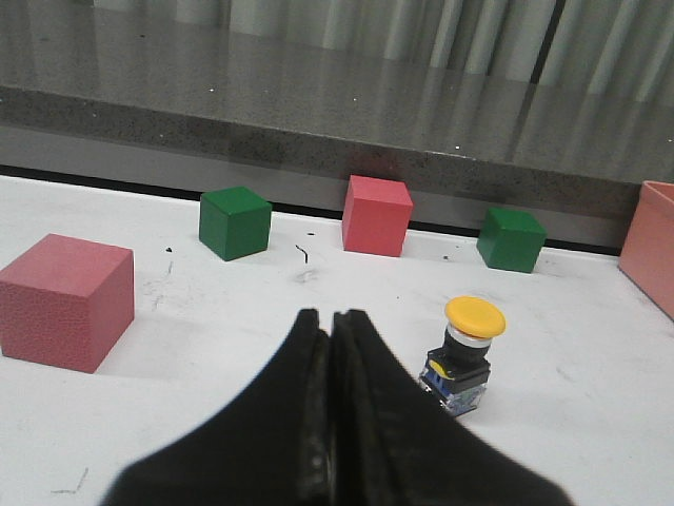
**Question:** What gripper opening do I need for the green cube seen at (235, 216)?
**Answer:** Approximately 66 mm.

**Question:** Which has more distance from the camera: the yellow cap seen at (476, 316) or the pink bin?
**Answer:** The pink bin.

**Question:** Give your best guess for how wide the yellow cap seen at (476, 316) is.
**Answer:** Approximately 37 mm.

